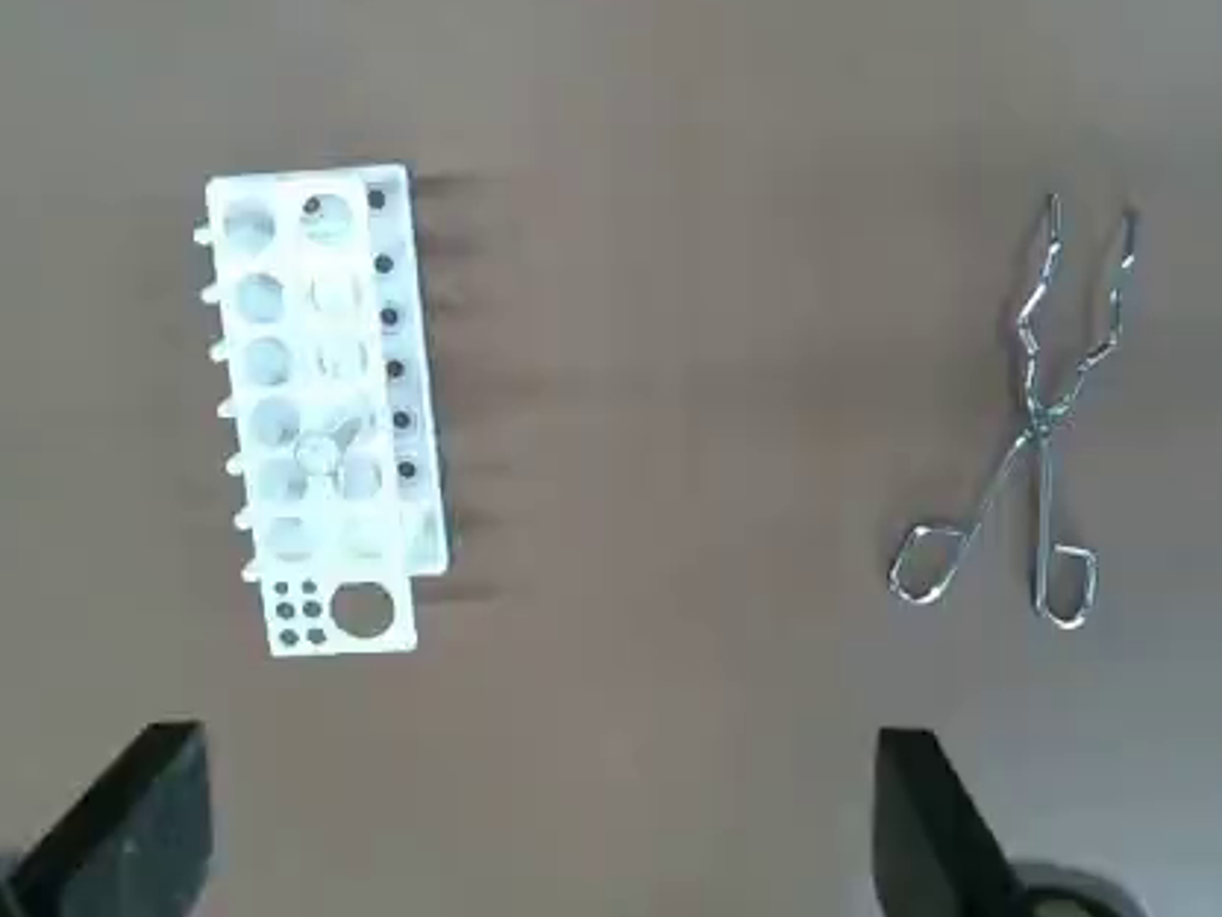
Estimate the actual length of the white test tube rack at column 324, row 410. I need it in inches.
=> Approx. 9 inches.
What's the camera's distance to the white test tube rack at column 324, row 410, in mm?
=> Approx. 513 millimetres.
